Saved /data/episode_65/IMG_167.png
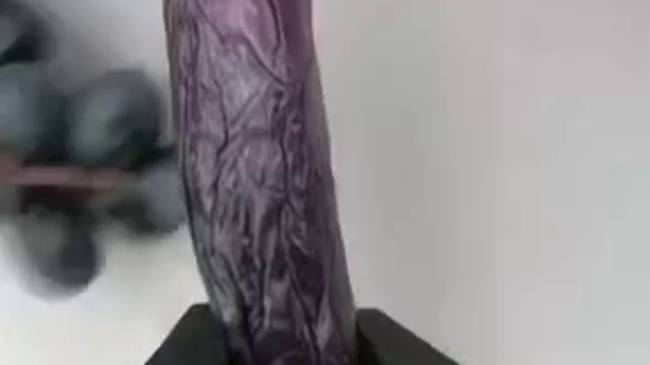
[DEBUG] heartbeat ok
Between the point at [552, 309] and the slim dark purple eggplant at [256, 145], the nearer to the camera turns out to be the slim dark purple eggplant at [256, 145].
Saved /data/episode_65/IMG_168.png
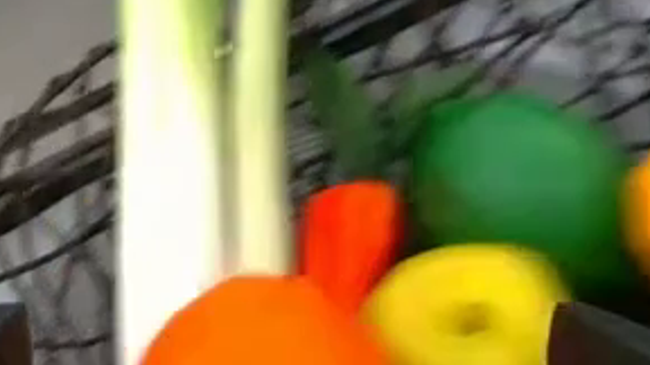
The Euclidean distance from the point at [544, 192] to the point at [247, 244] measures 3.8 inches.
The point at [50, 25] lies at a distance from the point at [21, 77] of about 7.9 inches.
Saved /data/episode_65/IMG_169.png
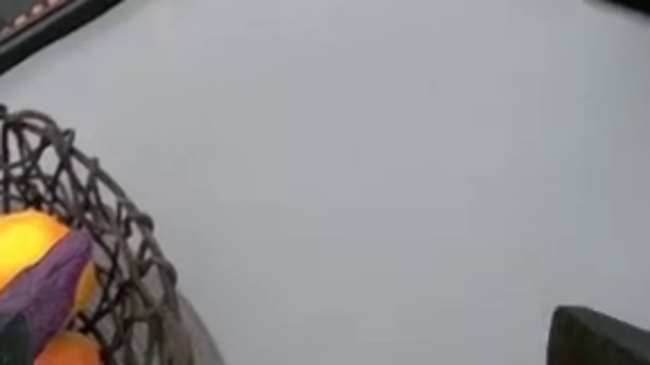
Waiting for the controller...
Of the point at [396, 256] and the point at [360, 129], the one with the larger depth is the point at [360, 129].
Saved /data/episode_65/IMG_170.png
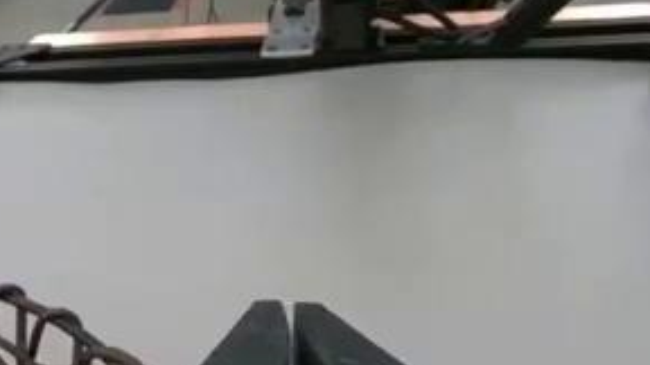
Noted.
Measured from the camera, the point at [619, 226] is 18.0 inches away.
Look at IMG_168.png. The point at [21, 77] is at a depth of 74.7 inches.
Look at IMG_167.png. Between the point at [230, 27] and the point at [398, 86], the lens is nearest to the point at [230, 27].
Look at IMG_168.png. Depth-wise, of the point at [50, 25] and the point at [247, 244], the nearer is the point at [247, 244].
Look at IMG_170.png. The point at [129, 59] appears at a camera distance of 28.4 inches.
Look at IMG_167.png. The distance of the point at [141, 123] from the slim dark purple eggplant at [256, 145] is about 2.0 inches.
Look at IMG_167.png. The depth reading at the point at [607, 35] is 5.5 inches.
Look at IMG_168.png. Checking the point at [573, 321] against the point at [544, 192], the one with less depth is the point at [573, 321].
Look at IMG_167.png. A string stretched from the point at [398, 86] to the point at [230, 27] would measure 2.6 inches.
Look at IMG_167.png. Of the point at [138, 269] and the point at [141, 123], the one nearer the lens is the point at [141, 123].
